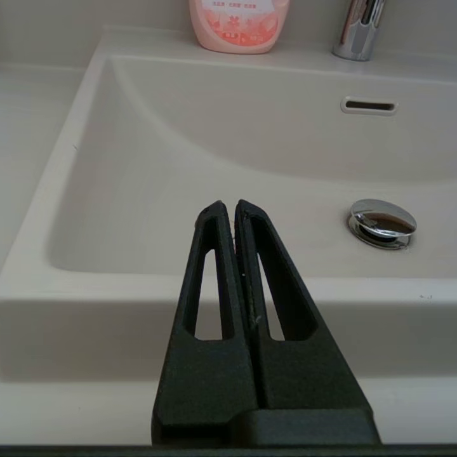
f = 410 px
[request] Which way must the drain plug move to reach the soap bottle, left or right?
[reply] left
[request] In terms of width, is the drain plug larger than 0.13m?
[reply] No.
[request] Judging by the photo, is the soap bottle more to the left or more to the right than the faucet?
[reply] left
[request] Should the faucet go down or up in the frame in order to reach the drain plug?
[reply] down
[request] With the soap bottle as the reference, is the drain plug down or up on screen?
[reply] down
